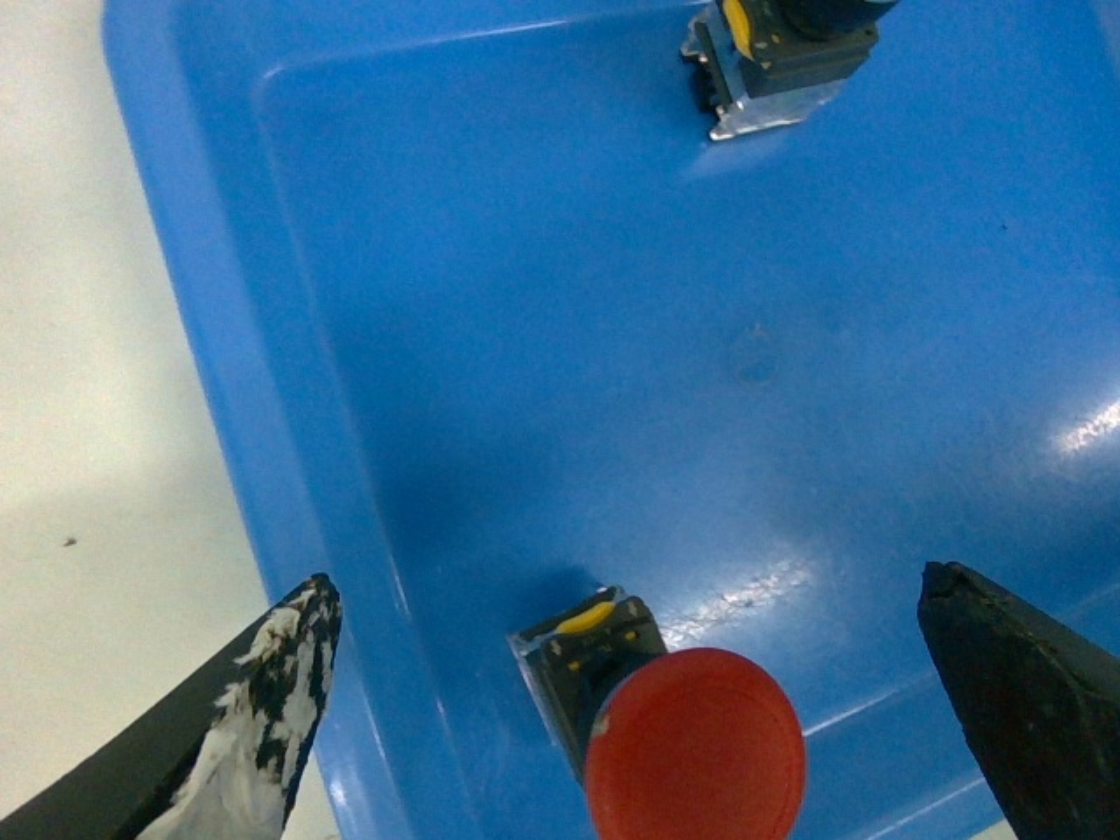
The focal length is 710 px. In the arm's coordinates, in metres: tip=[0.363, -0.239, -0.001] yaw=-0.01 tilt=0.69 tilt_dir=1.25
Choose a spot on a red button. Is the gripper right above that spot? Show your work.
Red button: pixel (692, 744)
Going straight down, the gripper lands at: (536, 564)
Error right in the image ≈ 0.012 m
Error up in the image ≈ -0.025 m
Image right, in the arm's axes = (cos(yaw), sin(yaw)) = (cos(-0.01), sin(-0.01)) = (1.000, -0.010)
Image up, in the arm's axes = (-sin(yaw), cos(yaw)) = (0.010, 1.000)
Move = error right × image right + error up × image up = 0.012 × (1.000, -0.010) + (-0.025) × (0.010, 1.000) = (0.012, -0.025) m
Target = tip + move = (0.363, -0.239) + (0.012, -0.025) = (0.375, -0.264) m
Distance to move = √(0.012² + (-0.025)²) = 0.028 m
Lined up (within 0.02 m)? 0.028 ≥ 0.02, so no
